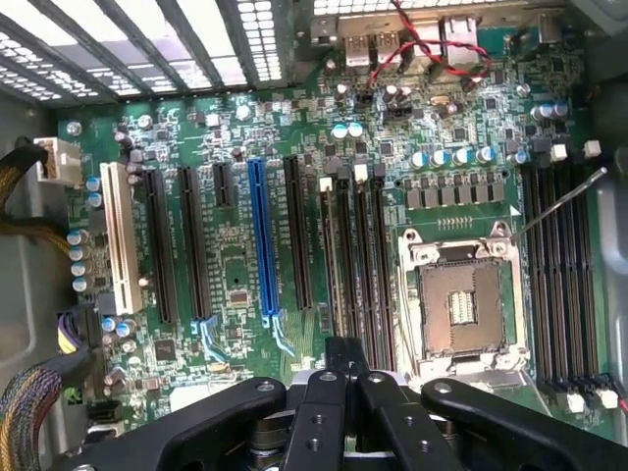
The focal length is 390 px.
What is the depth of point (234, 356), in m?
0.23
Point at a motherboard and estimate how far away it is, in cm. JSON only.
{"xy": [251, 226], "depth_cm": 23.3}
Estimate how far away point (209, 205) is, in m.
0.23
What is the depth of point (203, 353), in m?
0.23
